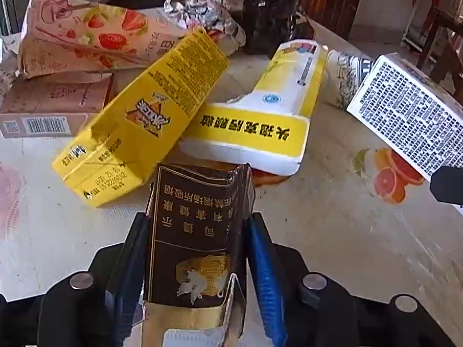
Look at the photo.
Prompt: When the pink box at column 55, row 108 is dragged toward the photo's centre, which side of it trails, left or right?
Response: left

Prompt: Would you need to add to the pink box at column 55, row 108's x-coordinate to reach the centre's x?
Response: yes

Prompt: Which side border of the image, right or left, has more space between it and the pink strawberry carton at column 91, row 42?
Response: right

